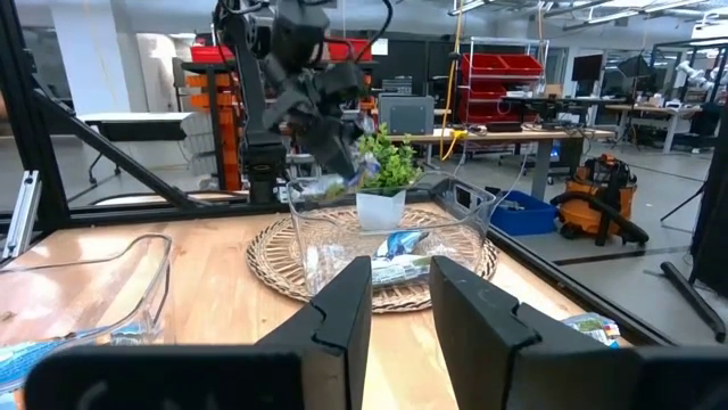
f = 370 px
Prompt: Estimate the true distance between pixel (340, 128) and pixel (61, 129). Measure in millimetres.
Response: around 558 mm

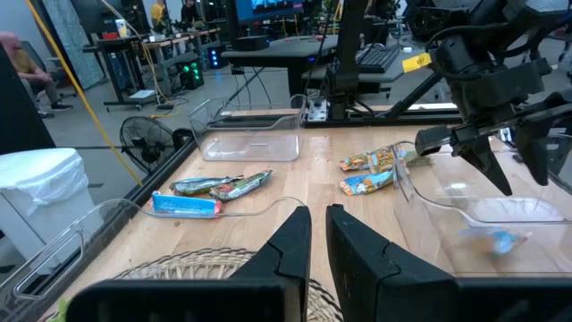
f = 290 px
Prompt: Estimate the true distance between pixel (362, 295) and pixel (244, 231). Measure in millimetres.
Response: around 405 mm

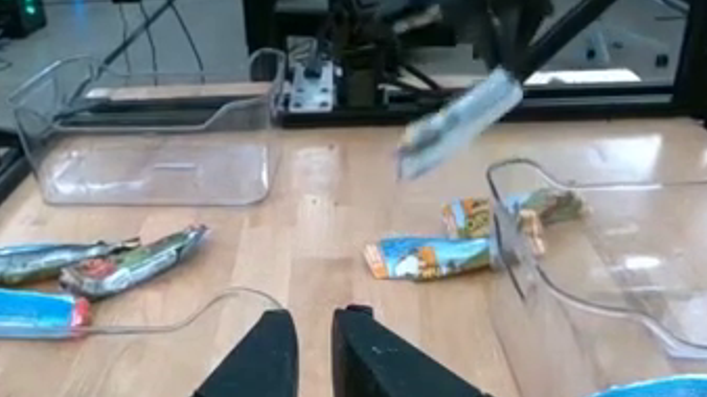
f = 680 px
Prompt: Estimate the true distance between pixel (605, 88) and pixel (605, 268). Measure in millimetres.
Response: around 378 mm

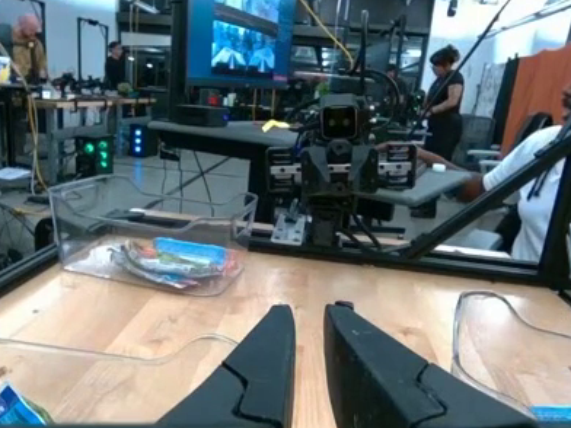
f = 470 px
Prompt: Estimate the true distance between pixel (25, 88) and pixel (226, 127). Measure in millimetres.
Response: around 2812 mm

